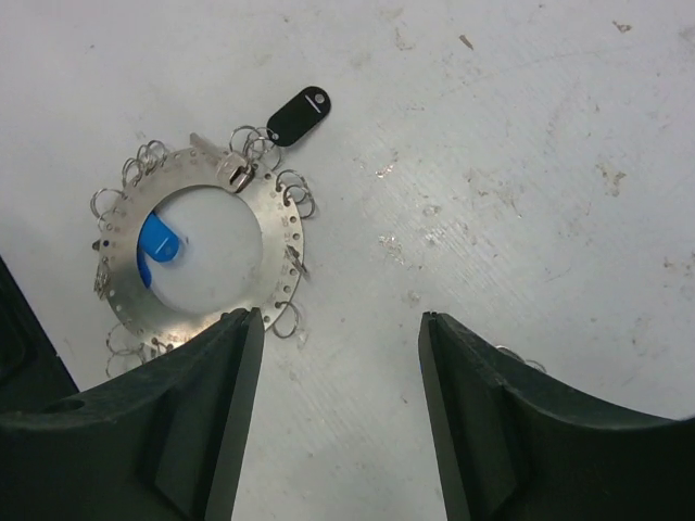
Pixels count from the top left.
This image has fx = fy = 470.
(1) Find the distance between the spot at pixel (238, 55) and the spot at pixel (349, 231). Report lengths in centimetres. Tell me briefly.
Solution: ~15.0 cm
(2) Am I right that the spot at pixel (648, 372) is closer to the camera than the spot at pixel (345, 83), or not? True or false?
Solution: true
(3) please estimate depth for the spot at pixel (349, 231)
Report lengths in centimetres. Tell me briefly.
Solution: Depth: 29.8 cm.
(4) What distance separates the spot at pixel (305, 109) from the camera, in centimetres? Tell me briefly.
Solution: I'd say 30.4 cm.
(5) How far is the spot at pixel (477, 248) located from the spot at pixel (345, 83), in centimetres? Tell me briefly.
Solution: They're about 13.8 cm apart.
